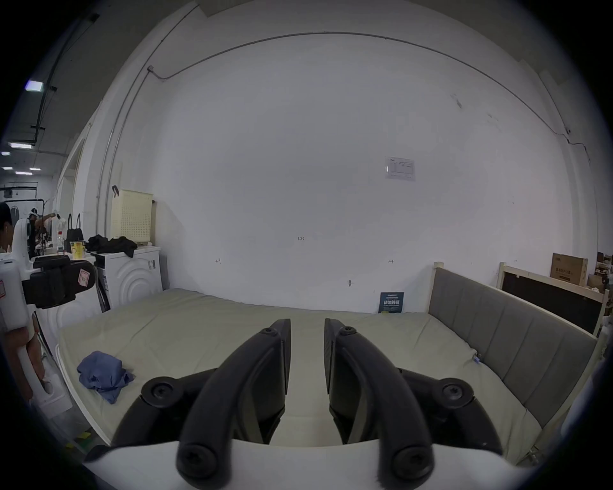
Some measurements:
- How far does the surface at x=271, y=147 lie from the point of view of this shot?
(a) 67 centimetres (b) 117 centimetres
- b
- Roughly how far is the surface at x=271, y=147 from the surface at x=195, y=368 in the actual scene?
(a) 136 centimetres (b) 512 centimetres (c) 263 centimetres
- a
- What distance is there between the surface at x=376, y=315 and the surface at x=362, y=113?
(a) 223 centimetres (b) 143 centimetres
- b
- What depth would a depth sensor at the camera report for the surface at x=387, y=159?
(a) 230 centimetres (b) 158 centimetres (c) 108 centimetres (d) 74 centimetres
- c
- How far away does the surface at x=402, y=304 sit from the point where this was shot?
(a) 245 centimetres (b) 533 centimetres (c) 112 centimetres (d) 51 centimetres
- c
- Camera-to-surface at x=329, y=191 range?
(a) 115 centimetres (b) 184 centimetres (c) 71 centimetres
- a
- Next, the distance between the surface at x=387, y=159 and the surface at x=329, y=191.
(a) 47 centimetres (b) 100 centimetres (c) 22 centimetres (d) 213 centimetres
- a
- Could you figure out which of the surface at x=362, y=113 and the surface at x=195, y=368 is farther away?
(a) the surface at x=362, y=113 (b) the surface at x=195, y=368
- a
